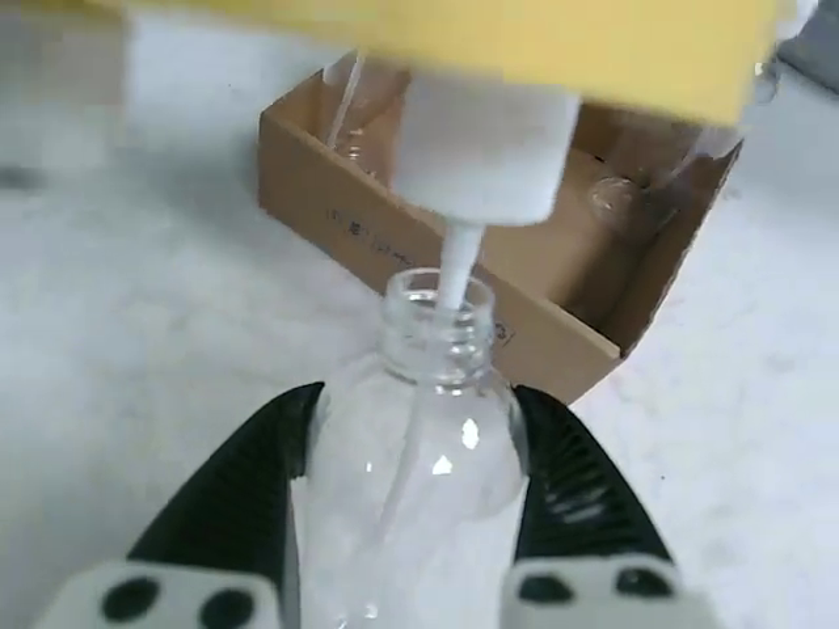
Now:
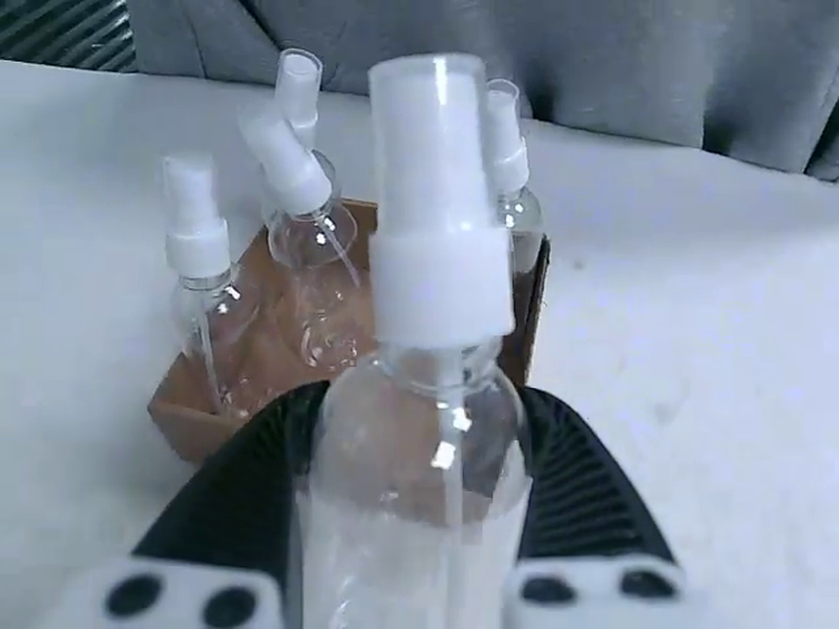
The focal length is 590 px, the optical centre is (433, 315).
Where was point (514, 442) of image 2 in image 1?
moved
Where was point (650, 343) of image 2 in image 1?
[782, 302]
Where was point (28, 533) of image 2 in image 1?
[70, 208]
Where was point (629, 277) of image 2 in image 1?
[780, 229]
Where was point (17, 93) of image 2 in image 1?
out of view
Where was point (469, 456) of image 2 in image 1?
moved
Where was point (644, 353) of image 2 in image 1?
[773, 308]
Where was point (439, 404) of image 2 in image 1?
moved
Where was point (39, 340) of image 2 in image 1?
[140, 24]
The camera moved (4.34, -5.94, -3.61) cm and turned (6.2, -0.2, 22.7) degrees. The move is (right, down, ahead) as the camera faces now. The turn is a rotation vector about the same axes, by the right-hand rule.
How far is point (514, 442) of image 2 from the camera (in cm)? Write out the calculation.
In image 1: it moved, so can't triangulate
Estimated depth ≈ 11.8 cm
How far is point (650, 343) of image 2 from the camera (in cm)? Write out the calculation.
In image 1: (782, 302)
Lens distortion: small
With the camera's turn undone = (782, 302) rotated by (-6.2, 0.2, -22.7) degrees = (762, 231)
Shift in x = 762 - 650 = 112 px
Pixels from centre = 762 - 433 = 329 px
Depth = (focal length · move right - pixels from centre · move ahead) / shift = (590 · 4.34 - 329 · (-3.61)) / 112 = (2560.6 - (-1187.69)) / 112 = 3748.29 / 112 = 33.5 cm
